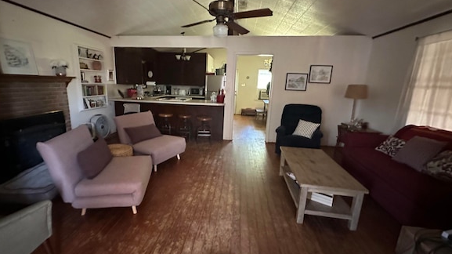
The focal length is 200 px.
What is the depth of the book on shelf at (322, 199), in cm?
212.7
